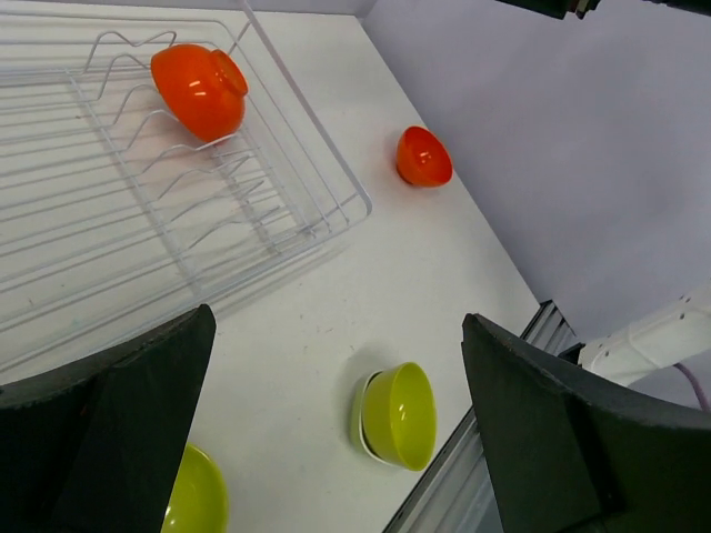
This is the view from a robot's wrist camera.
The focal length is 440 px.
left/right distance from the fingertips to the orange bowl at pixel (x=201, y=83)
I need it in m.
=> Close to 0.151 meters left.
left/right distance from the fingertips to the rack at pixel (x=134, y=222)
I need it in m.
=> Close to 0.222 meters left.
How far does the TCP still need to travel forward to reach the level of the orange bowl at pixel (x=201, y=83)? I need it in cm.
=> About 33.5 centimeters, forward only.
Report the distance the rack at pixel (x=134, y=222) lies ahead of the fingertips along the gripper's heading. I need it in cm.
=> That'd be 23.5 centimeters.
